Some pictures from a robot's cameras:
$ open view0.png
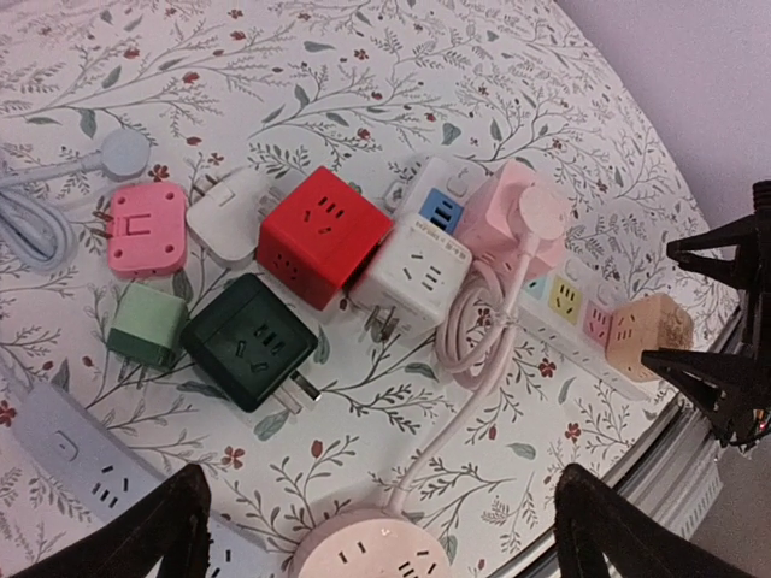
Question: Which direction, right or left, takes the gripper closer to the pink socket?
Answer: left

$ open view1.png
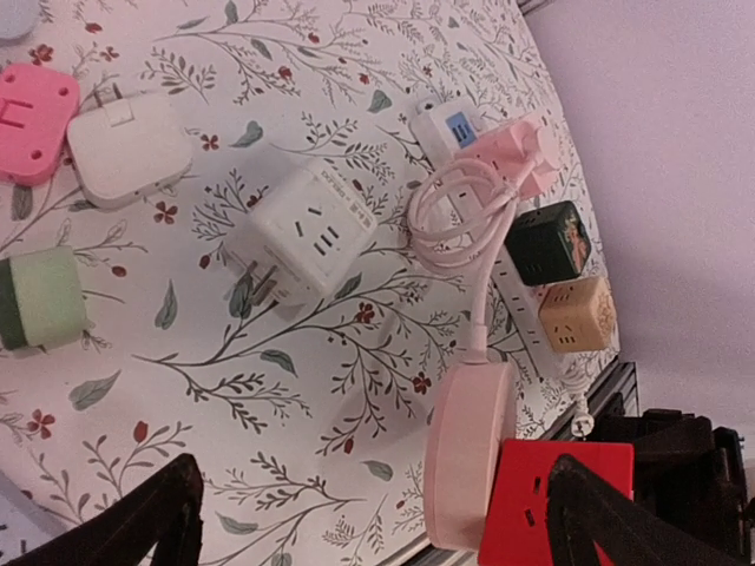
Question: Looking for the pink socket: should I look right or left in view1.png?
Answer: left

